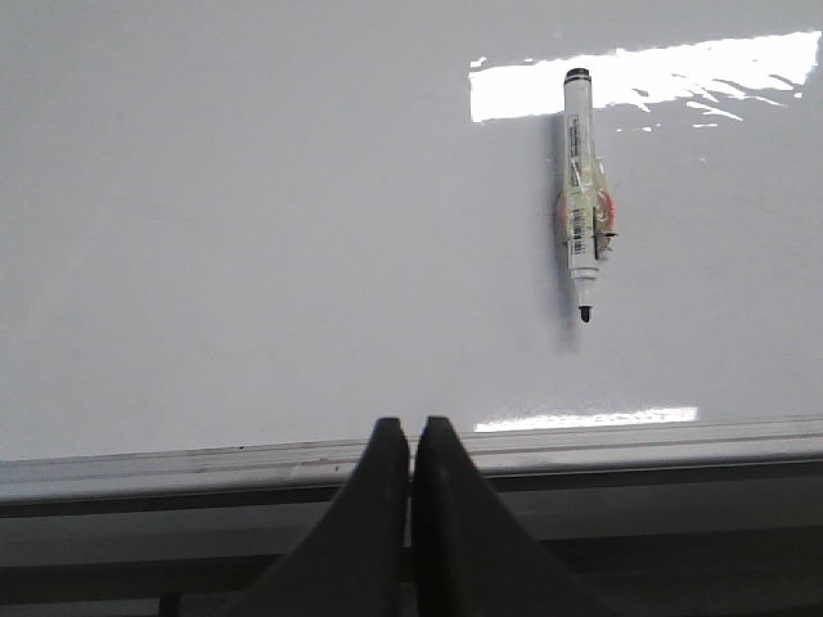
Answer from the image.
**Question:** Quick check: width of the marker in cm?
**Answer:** 1.6 cm.

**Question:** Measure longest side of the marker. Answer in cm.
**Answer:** 13.4 cm.

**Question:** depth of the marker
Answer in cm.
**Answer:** 32.6 cm.

